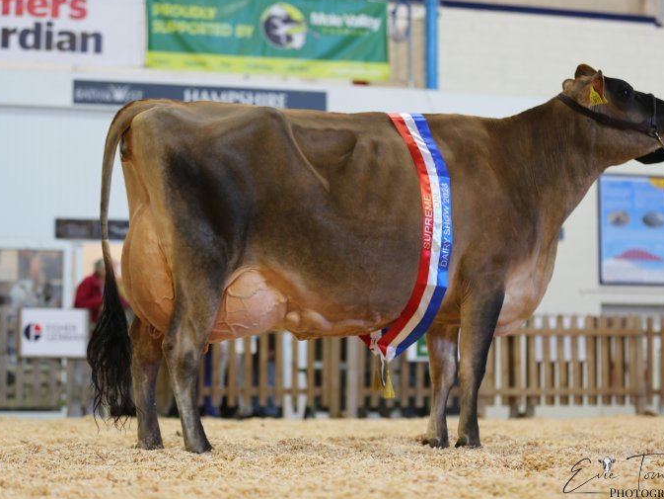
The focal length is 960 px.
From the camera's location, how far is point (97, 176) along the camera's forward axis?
1255 cm

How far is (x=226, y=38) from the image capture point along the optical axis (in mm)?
11835

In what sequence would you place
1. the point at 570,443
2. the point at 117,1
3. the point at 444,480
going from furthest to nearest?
the point at 117,1
the point at 570,443
the point at 444,480

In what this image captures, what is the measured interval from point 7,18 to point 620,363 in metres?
8.05

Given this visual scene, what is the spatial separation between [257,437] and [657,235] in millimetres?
10046

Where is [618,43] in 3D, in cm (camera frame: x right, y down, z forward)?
(441, -317, 1463)

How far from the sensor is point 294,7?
11.9 m

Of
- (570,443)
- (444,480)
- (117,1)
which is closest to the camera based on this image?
(444,480)

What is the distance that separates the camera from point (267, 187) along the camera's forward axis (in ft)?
14.5

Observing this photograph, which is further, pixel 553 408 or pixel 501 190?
pixel 553 408

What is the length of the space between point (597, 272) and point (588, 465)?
10.6 m

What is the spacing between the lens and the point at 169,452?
4.42 m

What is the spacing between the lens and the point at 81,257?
12.5 m

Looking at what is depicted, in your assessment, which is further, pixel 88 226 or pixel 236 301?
pixel 88 226

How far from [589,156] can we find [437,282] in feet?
3.92

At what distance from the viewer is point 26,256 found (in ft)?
40.5

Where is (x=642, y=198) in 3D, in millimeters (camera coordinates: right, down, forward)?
(4651, -767, 14207)

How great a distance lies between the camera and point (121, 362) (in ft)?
15.5

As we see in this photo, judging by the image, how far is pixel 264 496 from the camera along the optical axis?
308 centimetres

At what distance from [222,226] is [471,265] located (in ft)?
4.14

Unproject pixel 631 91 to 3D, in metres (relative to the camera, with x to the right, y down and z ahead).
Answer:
(1.61, -0.85, 5.10)

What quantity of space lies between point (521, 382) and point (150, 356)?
5940 millimetres
